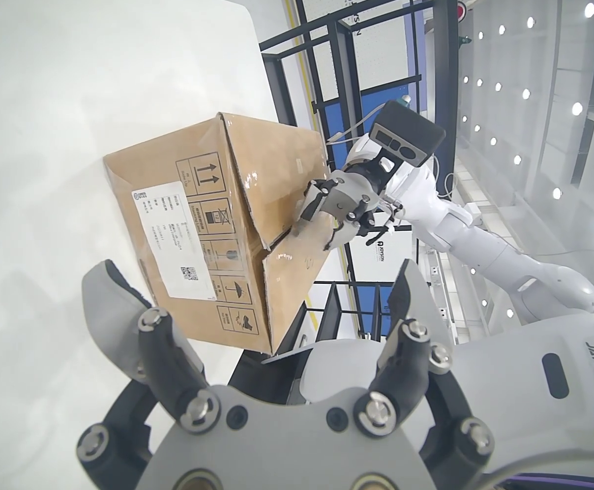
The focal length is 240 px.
The surface at 131,342 further away than the surface at 375,60? True or false?

False.

Is the surface at 543,168 in front of the surface at 394,295, as seen from the camera? True or false?

False.

Estimate how far from the lens the surface at 133,183 is. I need it in inches. Leave out the unit.

9.3

Looking from the camera, how much further away is the surface at 541,366 than the surface at 73,193, in inches? Leave out the unit.

4.4

